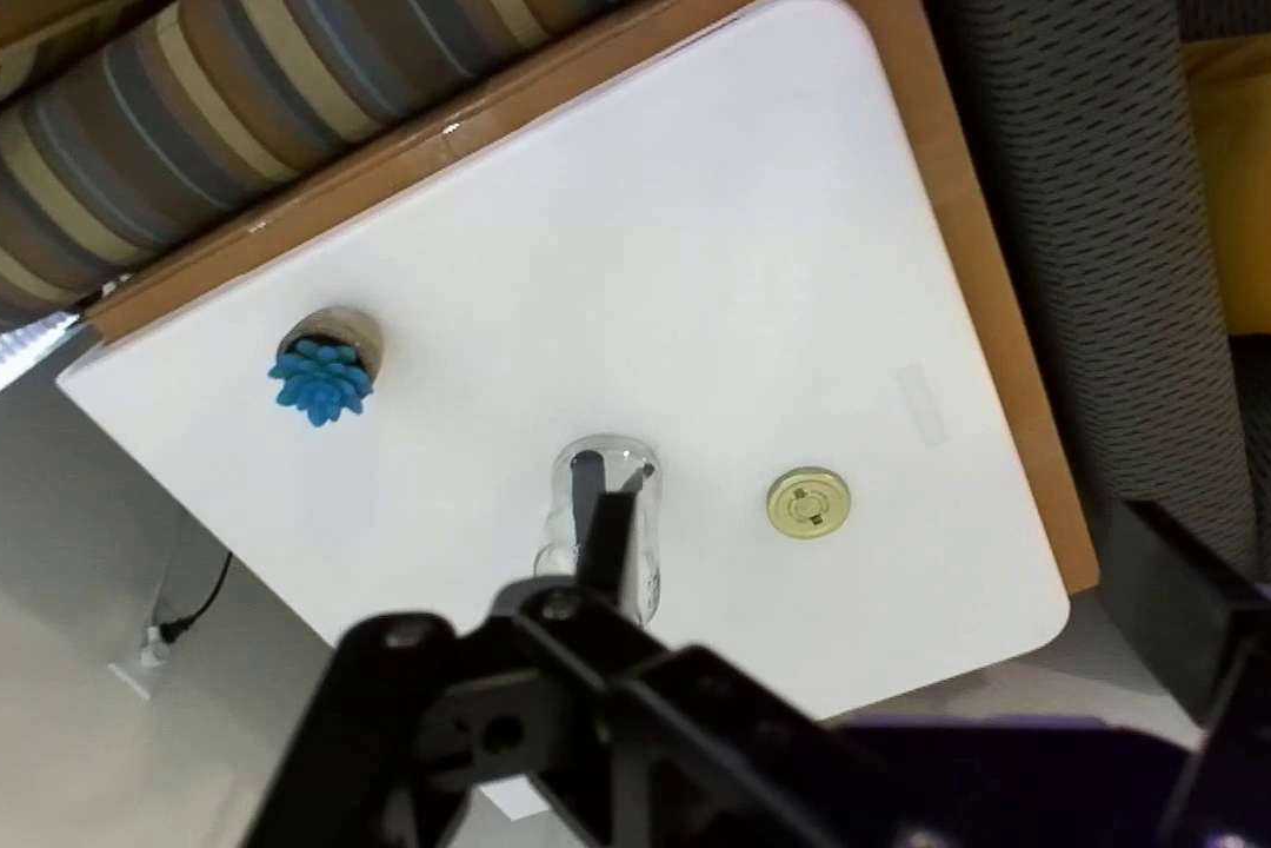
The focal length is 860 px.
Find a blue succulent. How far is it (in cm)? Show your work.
Pixel: (327, 384)
Edge pixels: (307, 338), (333, 421)
Size in the image = √((333 − 307)² + (421 − 338)²) = 87 px
Real size ≈ 5.4 cm
Depth = focal length × real size / size in the image = 860 × 5.4 / 87 = 53.4 cm
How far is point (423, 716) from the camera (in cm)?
9.4
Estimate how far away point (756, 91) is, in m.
0.52
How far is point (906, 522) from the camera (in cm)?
71.0
